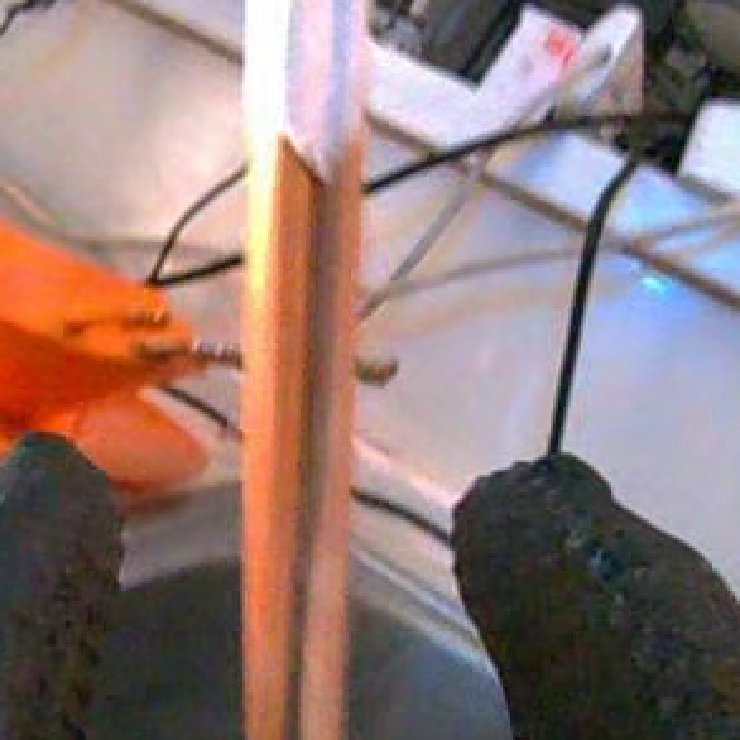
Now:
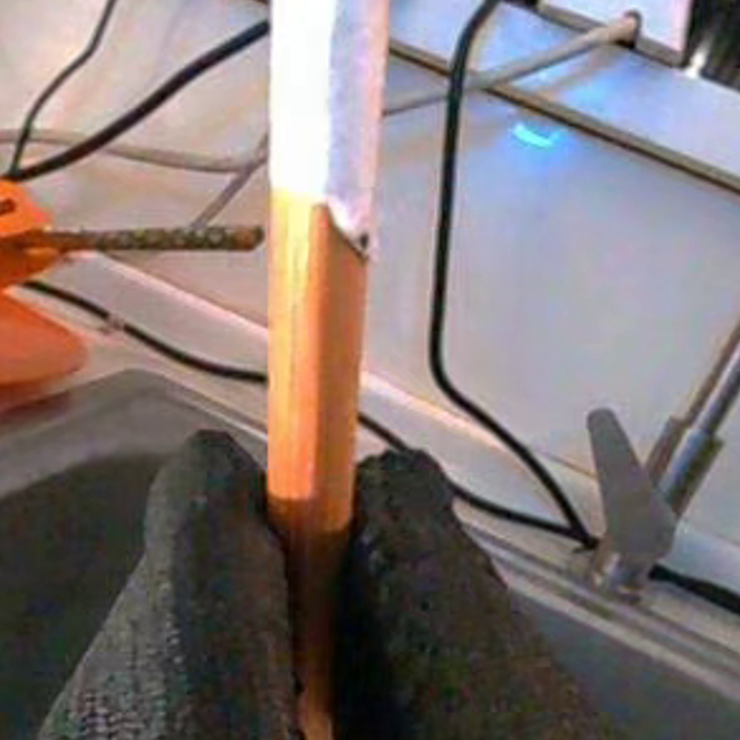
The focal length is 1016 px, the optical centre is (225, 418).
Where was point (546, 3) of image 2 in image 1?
[686, 170]
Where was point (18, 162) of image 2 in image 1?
[160, 269]
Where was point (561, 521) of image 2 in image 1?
hidden
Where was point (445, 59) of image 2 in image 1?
[585, 214]
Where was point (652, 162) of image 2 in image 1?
out of view
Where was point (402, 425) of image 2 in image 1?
hidden
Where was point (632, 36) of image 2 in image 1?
out of view
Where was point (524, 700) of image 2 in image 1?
on the gripper
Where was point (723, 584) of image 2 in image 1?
out of view
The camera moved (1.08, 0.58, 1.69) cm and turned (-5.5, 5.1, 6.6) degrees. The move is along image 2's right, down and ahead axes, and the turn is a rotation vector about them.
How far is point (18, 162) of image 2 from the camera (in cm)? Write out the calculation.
Match in image 1: (160, 269)
Lens distortion: small
Corrected for the turn = (160, 269) rotated by (5.5, -5.1, -6.6) degrees = (43, 180)
Disparity in x = 43 − 18 = 25 px
Pixels from centre = 43 − 225 = -182 px
Depth = (focal length × move right − pixels from centre × move ahead) ÷ disparity = (1016 × 1.08 − (-182) × 1.69) ÷ 25 = (1097.28 − (-307.58)) ÷ 25 = 1404.86 ÷ 25 = 56.2 cm
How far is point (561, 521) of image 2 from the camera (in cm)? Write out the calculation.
Match in image 1: hidden, so can't triangulate
Depth ≈ 52.1 cm
